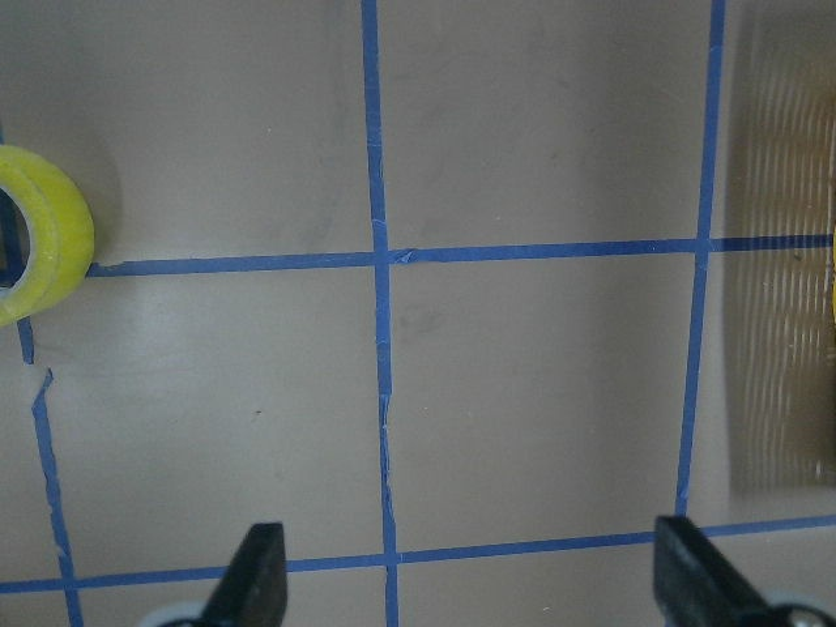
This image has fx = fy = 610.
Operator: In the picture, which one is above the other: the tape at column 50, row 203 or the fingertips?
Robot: the tape at column 50, row 203
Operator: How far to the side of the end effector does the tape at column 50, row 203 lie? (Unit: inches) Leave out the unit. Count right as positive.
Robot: -9.1
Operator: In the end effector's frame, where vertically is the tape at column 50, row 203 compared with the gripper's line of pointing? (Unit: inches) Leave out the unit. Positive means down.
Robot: -4.0
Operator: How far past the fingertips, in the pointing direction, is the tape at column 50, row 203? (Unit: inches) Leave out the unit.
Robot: 8.3
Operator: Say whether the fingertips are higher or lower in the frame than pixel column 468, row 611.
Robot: higher
